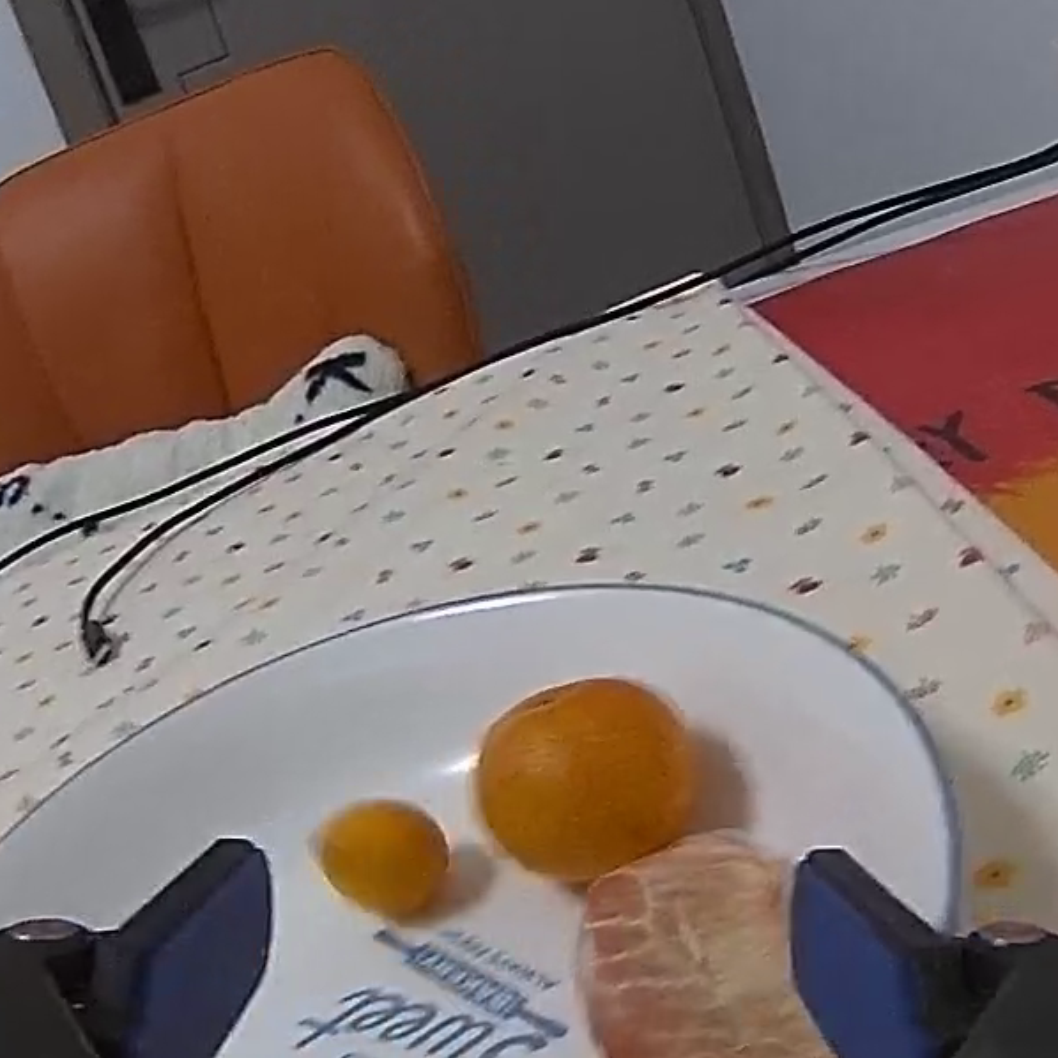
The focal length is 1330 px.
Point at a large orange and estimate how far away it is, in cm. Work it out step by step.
Pixel: (579, 770)
Opposite edges: (484, 820), (687, 733)
Size in pixels = sqrt((687 - 484)^2 + (820 - 733)^2) = 221 px
Physical size: about 4.1 cm
Depth = focal length * physical size / size in pixels = 1330 * 4.1 / 221 = 24.7 cm
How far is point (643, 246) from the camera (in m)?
1.821
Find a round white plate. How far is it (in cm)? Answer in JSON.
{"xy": [363, 1018], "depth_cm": 24.2}
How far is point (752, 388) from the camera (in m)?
0.459
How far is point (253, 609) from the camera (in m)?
0.444
